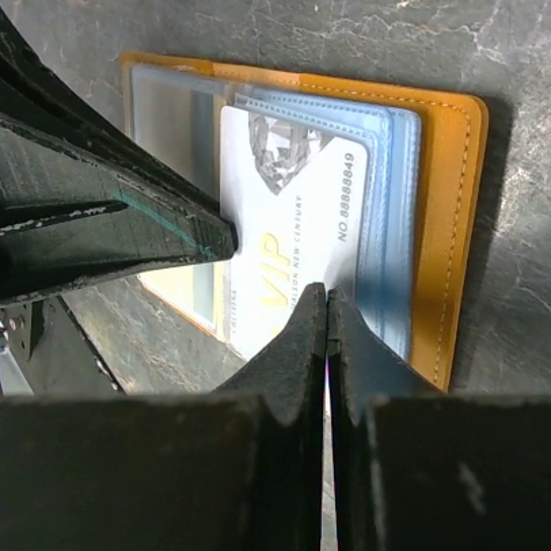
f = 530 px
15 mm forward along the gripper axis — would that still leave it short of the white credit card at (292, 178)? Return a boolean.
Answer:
true
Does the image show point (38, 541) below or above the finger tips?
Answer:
below
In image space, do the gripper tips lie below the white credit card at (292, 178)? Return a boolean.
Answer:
true
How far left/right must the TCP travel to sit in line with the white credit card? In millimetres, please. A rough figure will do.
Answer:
10 mm to the left
